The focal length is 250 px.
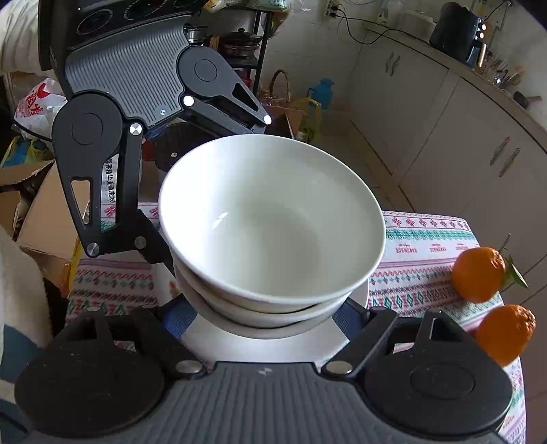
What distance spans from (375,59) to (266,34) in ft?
2.312

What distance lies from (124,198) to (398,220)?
1.110 ft

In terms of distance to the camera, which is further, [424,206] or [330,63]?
[330,63]

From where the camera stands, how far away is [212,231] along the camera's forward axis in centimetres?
13.8

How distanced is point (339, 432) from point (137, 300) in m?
0.213

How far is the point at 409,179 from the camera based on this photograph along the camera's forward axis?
1104mm

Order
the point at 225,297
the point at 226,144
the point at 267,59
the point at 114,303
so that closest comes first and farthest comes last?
the point at 225,297
the point at 226,144
the point at 114,303
the point at 267,59

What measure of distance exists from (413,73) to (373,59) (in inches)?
15.18

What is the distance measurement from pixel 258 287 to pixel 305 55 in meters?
1.688

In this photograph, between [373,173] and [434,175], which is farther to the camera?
[373,173]

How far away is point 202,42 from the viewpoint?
943 mm

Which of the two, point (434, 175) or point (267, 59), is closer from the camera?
point (434, 175)

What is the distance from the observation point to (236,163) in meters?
0.136

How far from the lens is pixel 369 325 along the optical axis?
7.9cm

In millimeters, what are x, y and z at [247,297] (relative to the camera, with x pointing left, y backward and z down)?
(6, -77, 19)

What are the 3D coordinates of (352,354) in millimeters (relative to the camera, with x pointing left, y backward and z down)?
(-24, -63, 33)

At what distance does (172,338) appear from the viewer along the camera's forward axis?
0.226 feet

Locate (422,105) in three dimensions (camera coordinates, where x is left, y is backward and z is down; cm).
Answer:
(-74.6, -92.6, -61.5)

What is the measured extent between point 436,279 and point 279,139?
28.5cm

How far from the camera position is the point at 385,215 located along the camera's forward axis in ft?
1.080

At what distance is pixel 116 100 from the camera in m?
0.102

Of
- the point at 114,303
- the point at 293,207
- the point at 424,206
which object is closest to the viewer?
the point at 293,207

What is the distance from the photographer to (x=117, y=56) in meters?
0.094
